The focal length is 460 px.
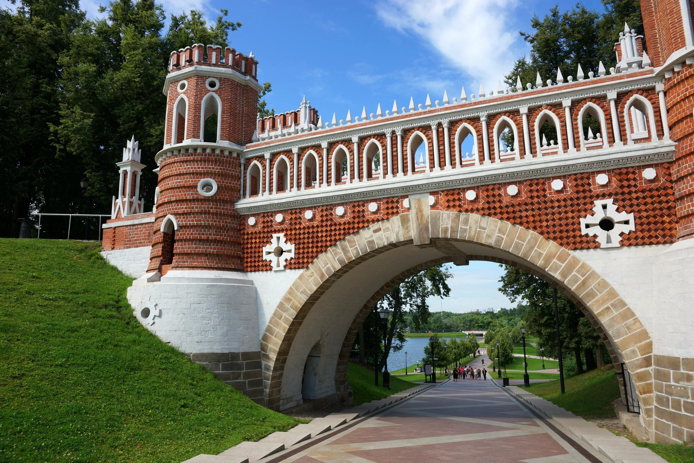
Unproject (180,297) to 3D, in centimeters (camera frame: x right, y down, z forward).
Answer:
(-396, 156, 1081)

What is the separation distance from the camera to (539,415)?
40.4ft

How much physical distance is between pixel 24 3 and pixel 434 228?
980 inches

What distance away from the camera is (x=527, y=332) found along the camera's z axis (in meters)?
22.2

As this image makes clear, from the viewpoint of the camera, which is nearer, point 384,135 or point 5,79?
point 384,135

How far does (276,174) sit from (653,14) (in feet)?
29.4

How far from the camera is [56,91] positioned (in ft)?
72.5

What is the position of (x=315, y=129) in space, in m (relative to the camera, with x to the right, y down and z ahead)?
(-0.82, -2.68, 12.00)

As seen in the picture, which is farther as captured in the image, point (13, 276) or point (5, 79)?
point (5, 79)

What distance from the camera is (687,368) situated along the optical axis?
677 cm

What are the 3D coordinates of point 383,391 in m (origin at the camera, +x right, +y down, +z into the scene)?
(1.43, 6.28, 17.88)

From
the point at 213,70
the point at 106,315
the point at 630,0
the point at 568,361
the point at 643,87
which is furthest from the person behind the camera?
the point at 568,361

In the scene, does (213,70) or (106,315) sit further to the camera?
(213,70)

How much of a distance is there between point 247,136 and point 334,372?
290 inches

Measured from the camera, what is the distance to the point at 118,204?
15062 mm

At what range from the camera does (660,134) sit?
8406 millimetres

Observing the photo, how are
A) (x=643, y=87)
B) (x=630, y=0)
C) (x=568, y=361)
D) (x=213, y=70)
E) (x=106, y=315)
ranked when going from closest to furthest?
(x=643, y=87)
(x=106, y=315)
(x=213, y=70)
(x=630, y=0)
(x=568, y=361)

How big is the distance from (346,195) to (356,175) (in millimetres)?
566

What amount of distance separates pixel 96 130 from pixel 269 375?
15.6m

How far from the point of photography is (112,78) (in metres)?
20.3

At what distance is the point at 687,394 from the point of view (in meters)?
6.72

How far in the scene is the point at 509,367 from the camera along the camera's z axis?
51.9 m

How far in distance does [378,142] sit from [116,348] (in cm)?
726
